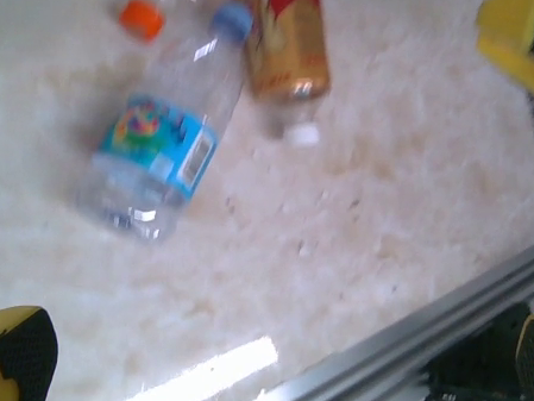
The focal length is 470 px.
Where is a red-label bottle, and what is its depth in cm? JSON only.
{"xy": [284, 27], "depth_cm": 37.7}
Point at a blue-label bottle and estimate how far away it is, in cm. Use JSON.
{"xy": [154, 141], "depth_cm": 29.3}
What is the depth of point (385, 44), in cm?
53.2
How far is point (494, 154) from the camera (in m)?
0.620
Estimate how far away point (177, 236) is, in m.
0.363
